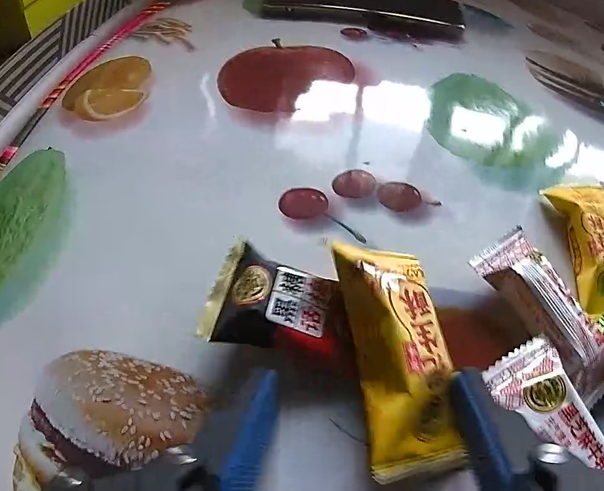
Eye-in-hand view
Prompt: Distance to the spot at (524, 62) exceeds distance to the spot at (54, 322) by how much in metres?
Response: about 0.115 m

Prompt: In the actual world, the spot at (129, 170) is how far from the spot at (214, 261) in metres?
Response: about 0.074 m

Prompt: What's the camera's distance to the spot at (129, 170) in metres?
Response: about 0.184 m

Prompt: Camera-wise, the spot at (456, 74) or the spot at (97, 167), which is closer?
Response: the spot at (97, 167)

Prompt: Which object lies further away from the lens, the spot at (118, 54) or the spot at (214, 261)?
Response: the spot at (118, 54)

